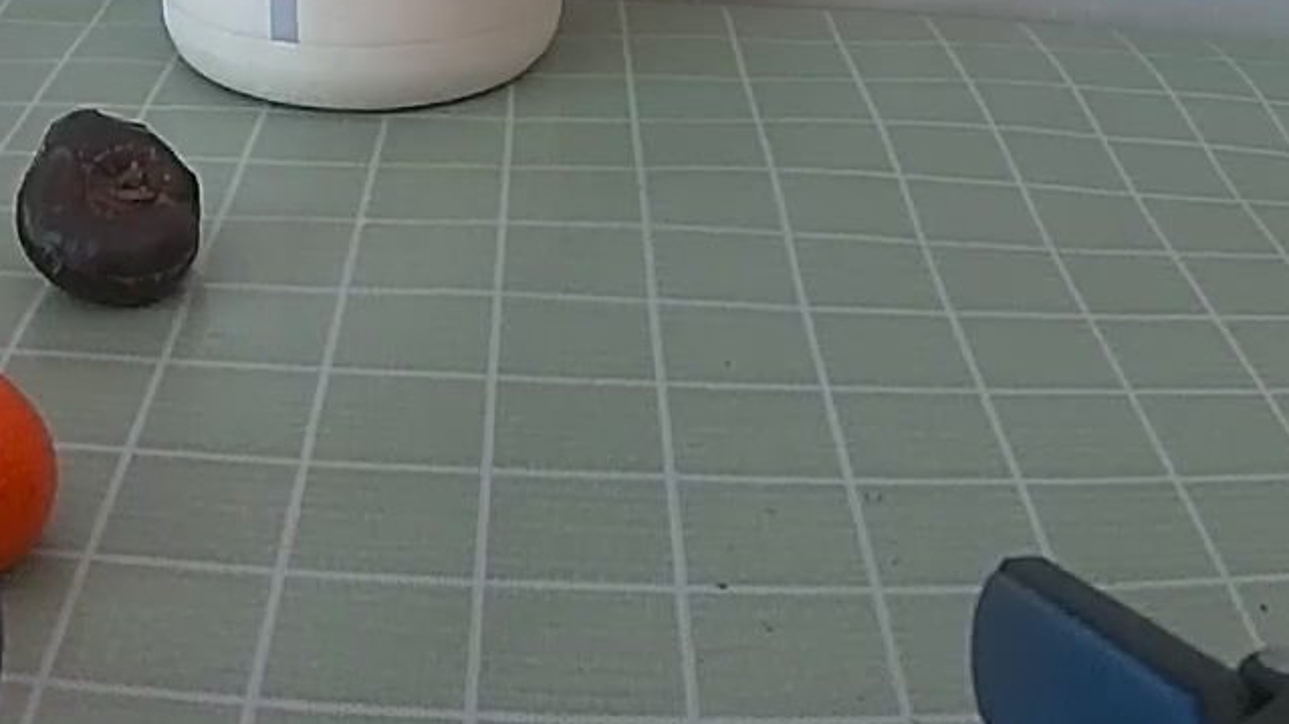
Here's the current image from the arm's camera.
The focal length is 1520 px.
Q: What's the dark round fruit near 105,214's width (inches)? Number only.
A: 1.8
Q: The dark round fruit near 105,214 is how far from the camera (inches)? Number only.
A: 13.7
